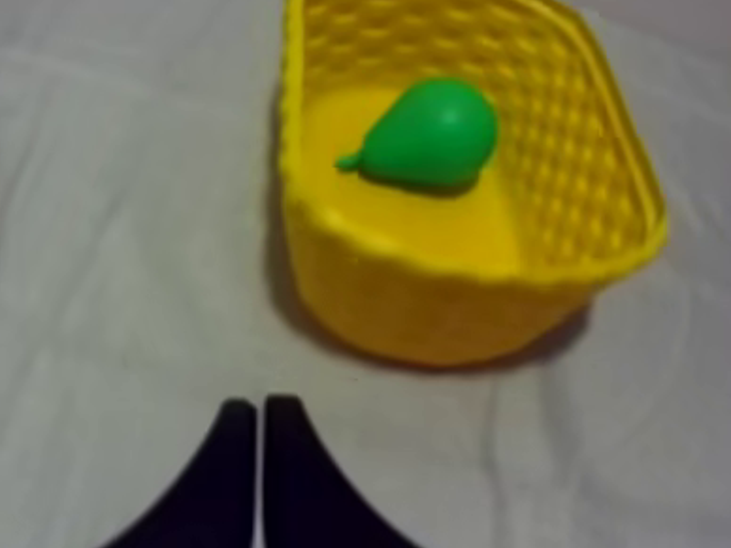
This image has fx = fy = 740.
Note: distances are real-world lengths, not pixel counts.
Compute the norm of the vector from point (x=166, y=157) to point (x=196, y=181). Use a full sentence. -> Going straight from point (x=166, y=157) to point (x=196, y=181) covers 0.024 m.
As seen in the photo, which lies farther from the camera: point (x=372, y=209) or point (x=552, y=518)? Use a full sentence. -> Between point (x=552, y=518) and point (x=372, y=209), the one that lies farther from the camera is point (x=372, y=209).
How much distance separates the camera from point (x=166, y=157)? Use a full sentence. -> Seen from the camera, point (x=166, y=157) lies at a depth of 0.394 m.
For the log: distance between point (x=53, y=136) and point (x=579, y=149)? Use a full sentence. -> The segment joining point (x=53, y=136) and point (x=579, y=149) has a length of 0.292 m.
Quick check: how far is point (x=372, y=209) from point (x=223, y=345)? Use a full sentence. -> The vector from point (x=372, y=209) to point (x=223, y=345) has a length of 0.115 m.
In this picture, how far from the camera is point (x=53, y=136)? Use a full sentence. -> The camera depth at point (x=53, y=136) is 0.384 m.
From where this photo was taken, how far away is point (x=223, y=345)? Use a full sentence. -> From the viewpoint of this photo, point (x=223, y=345) is 0.341 m away.
